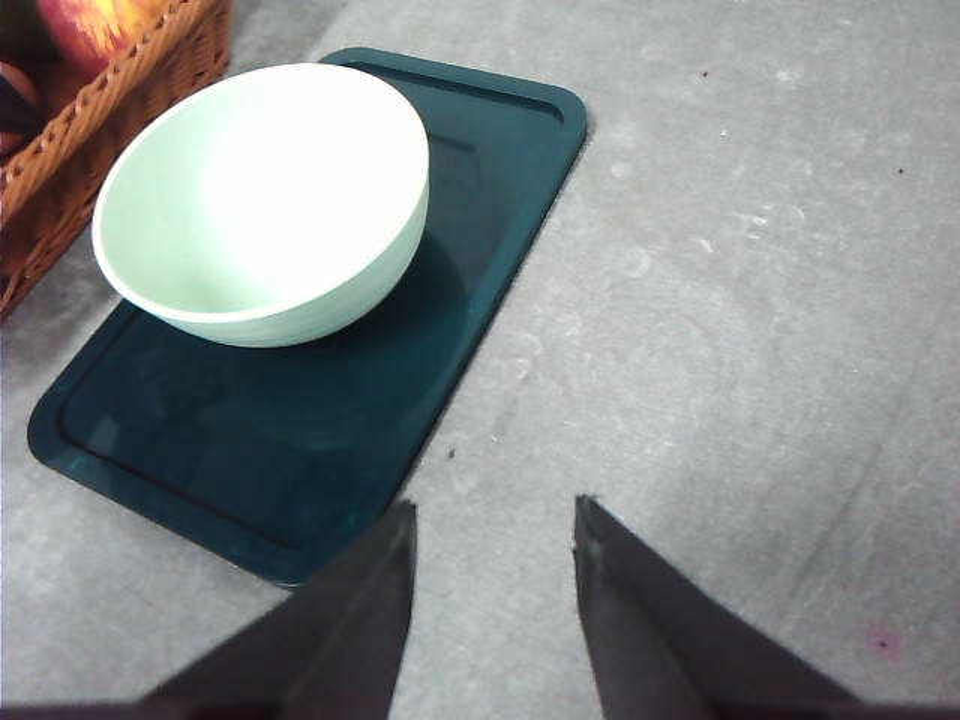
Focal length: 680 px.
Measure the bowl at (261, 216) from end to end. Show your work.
Real size ≈ 12.9 cm
Edge pixels: (96, 204), (426, 204)
Size in pixels = 426 - 96 = 330 px
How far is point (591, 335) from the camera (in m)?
0.285
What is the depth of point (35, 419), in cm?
29.1
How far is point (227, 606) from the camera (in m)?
0.247
